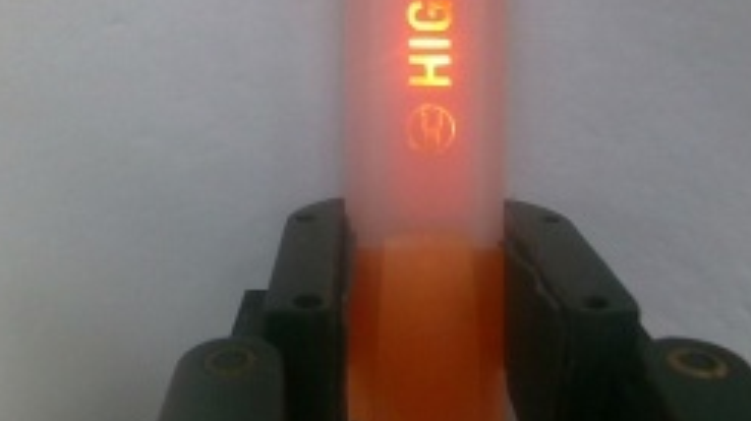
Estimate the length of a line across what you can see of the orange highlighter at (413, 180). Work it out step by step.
Actual size ≈ 1.9 cm
Opposite edges: (345, 180), (498, 181)
Apparent size = √((498 - 345)² + (181 - 180)²) = 153 px
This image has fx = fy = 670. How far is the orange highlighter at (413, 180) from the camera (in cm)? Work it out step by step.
Distance = focal length · actual size / apparent size = 670 · 1.9 / 153 = 8.3 cm
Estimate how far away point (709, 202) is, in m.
0.11
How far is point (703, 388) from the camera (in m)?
0.06
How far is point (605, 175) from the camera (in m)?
0.11
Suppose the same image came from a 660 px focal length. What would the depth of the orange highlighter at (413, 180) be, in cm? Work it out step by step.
Distance = focal length · actual size / apparent size = 660 · 1.9 / 153 = 8.2 cm
